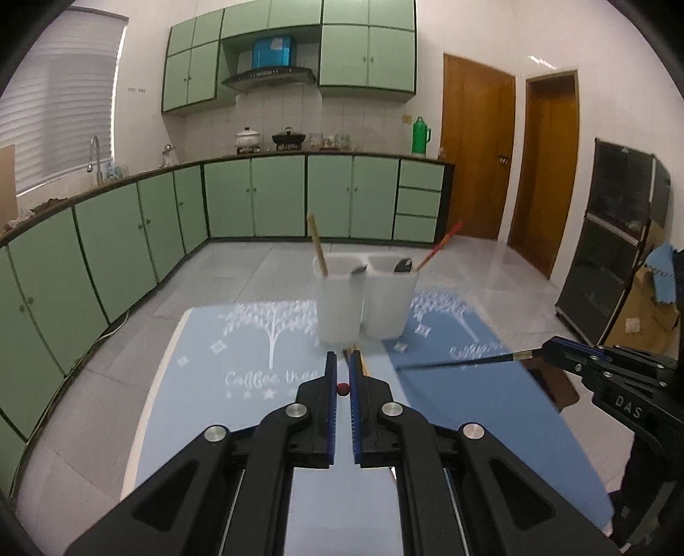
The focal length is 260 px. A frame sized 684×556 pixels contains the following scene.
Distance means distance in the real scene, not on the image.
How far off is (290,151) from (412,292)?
1912mm

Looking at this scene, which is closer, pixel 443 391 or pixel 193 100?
pixel 443 391

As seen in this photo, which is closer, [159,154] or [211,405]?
[211,405]

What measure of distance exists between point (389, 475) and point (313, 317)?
11.70 inches

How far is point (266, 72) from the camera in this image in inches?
60.08

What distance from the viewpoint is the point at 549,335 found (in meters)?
1.196

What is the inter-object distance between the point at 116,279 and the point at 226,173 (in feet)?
4.226

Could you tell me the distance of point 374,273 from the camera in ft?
1.162

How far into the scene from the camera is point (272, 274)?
1.696 metres

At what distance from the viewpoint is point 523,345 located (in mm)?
1135

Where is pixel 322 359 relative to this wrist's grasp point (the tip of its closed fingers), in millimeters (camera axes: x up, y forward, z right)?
(-66, 245, -28)

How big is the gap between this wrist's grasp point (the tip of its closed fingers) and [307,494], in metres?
0.188

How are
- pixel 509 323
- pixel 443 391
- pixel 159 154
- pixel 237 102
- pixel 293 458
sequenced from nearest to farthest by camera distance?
pixel 293 458, pixel 443 391, pixel 509 323, pixel 159 154, pixel 237 102

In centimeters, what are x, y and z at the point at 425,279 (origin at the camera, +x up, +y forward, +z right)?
(7.6, 172.1, 56.4)

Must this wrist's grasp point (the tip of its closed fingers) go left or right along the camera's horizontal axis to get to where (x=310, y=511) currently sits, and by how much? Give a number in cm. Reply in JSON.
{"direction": "left", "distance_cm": 3.1}

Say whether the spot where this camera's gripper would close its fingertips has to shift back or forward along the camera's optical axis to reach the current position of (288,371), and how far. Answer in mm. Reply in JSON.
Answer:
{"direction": "forward", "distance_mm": 222}

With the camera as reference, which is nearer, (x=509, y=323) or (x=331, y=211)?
(x=509, y=323)

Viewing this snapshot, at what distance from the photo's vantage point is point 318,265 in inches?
14.10

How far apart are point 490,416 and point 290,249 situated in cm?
196.5

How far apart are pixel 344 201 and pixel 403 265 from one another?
69.85 inches

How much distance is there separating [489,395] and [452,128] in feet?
8.799

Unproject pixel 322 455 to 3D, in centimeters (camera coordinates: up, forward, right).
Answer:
(-4.5, 6.2, -0.5)

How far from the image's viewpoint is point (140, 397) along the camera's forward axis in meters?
0.765

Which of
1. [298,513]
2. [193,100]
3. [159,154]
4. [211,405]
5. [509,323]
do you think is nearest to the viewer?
[298,513]

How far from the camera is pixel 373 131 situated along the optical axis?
2.185 meters

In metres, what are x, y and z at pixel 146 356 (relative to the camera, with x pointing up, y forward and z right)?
(-0.311, 0.964, -0.928)

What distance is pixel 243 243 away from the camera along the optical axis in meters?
2.208
